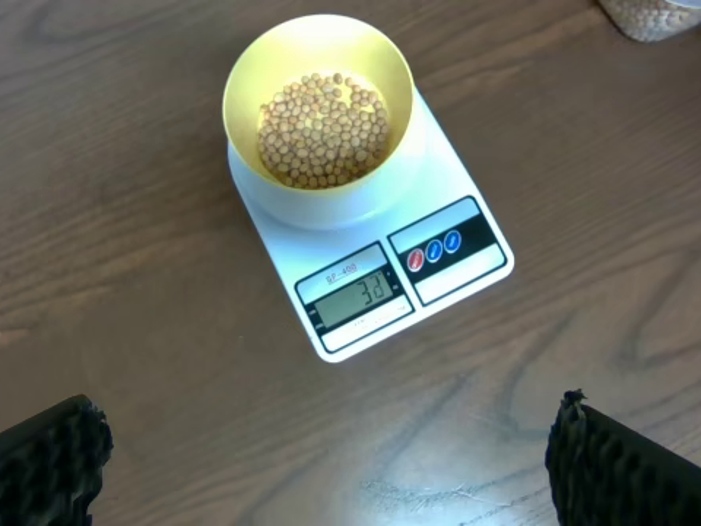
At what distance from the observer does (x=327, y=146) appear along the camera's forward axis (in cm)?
31.9

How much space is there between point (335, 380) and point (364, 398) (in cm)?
2.4

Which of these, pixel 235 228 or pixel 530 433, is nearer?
pixel 530 433

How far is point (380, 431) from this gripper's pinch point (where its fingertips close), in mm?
247

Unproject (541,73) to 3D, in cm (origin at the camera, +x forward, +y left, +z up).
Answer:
(37.6, -14.9, 14.9)

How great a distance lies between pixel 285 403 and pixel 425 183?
7.26 inches

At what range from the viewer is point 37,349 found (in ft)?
1.147

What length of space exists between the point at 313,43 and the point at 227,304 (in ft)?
0.631

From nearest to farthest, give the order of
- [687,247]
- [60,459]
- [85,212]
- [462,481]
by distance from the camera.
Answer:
[60,459] → [462,481] → [687,247] → [85,212]

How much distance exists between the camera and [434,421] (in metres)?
0.327

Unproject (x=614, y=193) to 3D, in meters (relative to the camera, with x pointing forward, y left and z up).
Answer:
(0.353, -0.193, 0.051)

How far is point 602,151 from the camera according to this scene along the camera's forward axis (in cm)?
36.1

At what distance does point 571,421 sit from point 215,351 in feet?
0.948

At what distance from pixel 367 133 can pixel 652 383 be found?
25.6 centimetres

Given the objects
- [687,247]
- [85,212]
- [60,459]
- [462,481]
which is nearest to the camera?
[60,459]

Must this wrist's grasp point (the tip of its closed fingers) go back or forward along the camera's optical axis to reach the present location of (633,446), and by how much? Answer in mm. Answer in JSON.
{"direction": "back", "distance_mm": 18}

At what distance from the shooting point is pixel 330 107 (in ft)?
1.073

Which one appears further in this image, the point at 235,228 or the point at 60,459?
the point at 235,228

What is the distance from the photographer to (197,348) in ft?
1.130

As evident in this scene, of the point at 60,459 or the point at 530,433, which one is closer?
the point at 60,459

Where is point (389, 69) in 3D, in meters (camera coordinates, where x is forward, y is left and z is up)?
(0.307, -0.025, 0.125)

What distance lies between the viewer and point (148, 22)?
0.405 metres

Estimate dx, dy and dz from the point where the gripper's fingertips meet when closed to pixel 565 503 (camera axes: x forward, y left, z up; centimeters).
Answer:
(0.1, -4.8, -1.5)

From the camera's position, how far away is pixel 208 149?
0.377 m

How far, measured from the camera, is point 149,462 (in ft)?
1.081

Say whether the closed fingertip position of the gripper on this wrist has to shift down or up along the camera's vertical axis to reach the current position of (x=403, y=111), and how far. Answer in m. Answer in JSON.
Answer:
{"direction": "up", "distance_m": 0.130}

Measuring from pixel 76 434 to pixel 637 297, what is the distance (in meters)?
0.355
